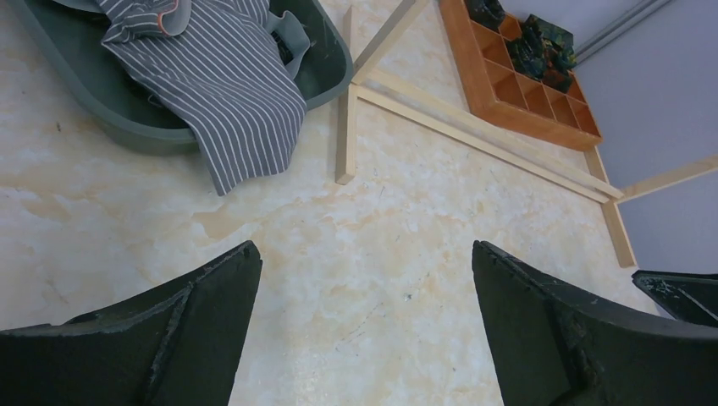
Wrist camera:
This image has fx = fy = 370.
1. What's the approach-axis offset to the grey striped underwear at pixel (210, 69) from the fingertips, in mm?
about 204 millimeters
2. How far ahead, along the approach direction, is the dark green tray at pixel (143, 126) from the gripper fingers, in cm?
about 11.4 centimeters
